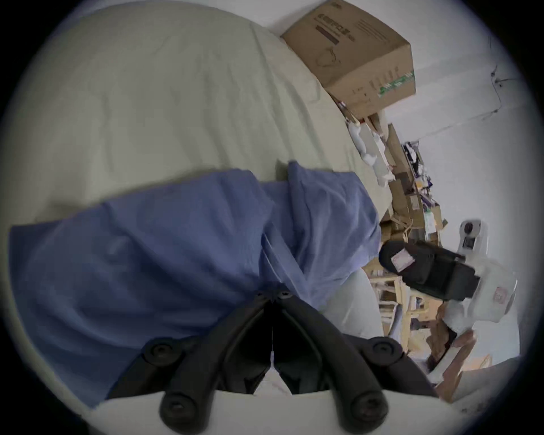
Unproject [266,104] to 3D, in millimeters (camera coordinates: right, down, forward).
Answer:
(-9, -179, 213)

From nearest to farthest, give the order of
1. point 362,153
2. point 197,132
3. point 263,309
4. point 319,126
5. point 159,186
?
point 263,309, point 159,186, point 197,132, point 319,126, point 362,153

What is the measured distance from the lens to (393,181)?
3.753 feet

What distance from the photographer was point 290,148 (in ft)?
0.716

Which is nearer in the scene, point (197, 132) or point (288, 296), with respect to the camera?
point (288, 296)

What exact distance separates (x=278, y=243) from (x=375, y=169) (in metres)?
0.684

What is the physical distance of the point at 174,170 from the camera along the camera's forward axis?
0.113m

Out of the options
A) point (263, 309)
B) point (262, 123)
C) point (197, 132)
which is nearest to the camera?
point (263, 309)

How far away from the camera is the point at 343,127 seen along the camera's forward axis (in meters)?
0.478

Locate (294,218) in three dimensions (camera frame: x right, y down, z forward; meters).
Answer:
(0.022, 0.000, 0.159)

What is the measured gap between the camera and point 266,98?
21.8 cm

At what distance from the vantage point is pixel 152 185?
0.327ft

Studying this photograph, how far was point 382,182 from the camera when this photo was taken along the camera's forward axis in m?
0.593

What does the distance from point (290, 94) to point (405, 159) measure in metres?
1.576

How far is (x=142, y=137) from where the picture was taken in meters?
0.097

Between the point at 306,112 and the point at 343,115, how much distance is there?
0.410m

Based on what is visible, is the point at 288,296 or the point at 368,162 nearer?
the point at 288,296

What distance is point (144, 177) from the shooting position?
0.096 metres

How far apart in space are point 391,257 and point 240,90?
28.4cm

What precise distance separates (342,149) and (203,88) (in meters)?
0.359

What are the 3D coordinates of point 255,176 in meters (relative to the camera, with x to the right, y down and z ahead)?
(-0.018, -0.045, 0.166)

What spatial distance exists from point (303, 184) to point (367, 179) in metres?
0.423

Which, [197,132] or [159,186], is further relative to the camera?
[197,132]
